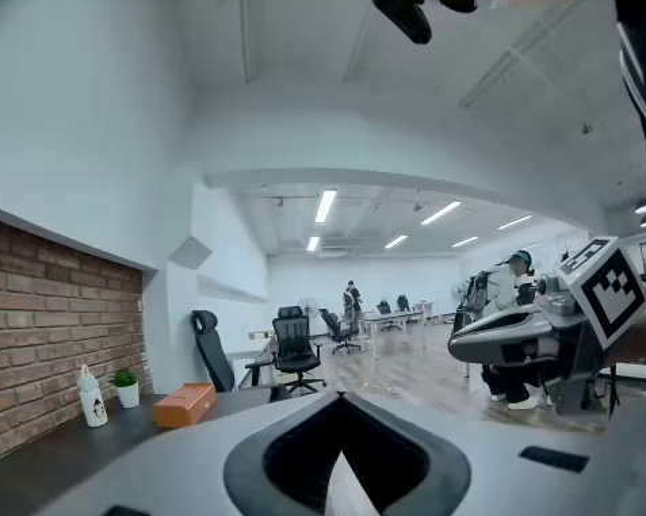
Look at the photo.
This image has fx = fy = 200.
distance camera the orange box at (x=186, y=405)
Use m. A rough figure will do. Return JSON.
=> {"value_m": 0.5}
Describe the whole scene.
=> The view looks across a large white room with a wooden-looking floor, bright ceiling lights, black office chairs and white tables. On the left, a white bottle, a small potted plant and an orange box sit on a dark surface beside a brick wall. On the right, a person stands near robotic equipment carrying a black-and-white square marker.
Where along the depth axis is pixel (x=304, y=156), counting from the camera? Use m. A rough figure will do. Return JSON.
=> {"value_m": 1.6}
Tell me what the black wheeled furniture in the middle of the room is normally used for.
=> Sitting at a desk
What distance is pixel (x=327, y=290) from the camera at? Use m. A rough figure will do. Return JSON.
=> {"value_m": 5.1}
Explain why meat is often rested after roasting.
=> Resting lets the juices settle back through the meat, so it stays moister when carved.
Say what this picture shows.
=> A wide-angle view of a bright, white-walled workspace with office chairs, tables, people in the background and robotic equipment on the right.
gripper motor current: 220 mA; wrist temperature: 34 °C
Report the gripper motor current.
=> 220 mA
